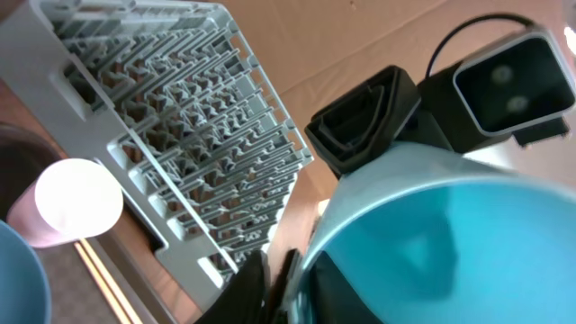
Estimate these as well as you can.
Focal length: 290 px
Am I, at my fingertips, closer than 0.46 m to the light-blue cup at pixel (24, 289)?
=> Yes
